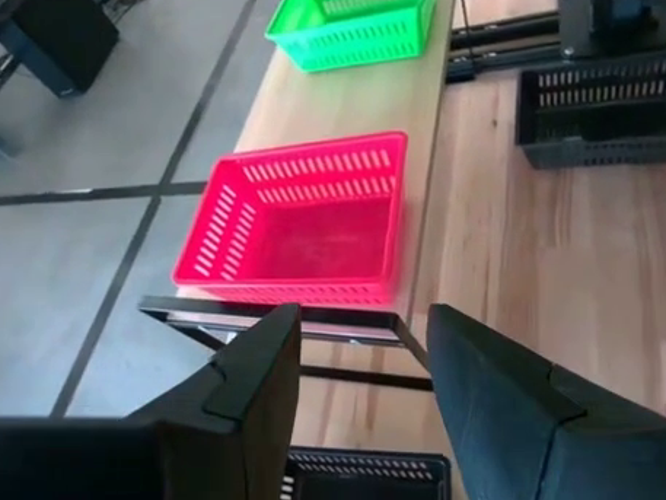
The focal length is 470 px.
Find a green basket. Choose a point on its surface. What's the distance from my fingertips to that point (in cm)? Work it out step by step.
Where the fingertips would meet: pixel (373, 327), depth ≈ 11.0 cm
Green basket: pixel (350, 21), depth ≈ 41.6 cm
Ahead = object depth − fingertip depth = 41.6 − 11.0 = 30.6 cm
Right of the fingertips ≈ 0.8 cm
Down from the fingertips ≈ -21.7 cm
Distance = √(ahead² + right² + down²) = √(30.6² + 0.8² + (-21.7)²) = 37.5 cm
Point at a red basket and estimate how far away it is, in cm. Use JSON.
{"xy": [292, 241], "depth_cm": 37.6}
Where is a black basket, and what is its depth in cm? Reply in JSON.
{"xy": [609, 111], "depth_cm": 50.6}
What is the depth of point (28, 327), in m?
1.997
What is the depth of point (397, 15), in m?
0.397
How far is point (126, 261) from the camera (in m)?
1.987
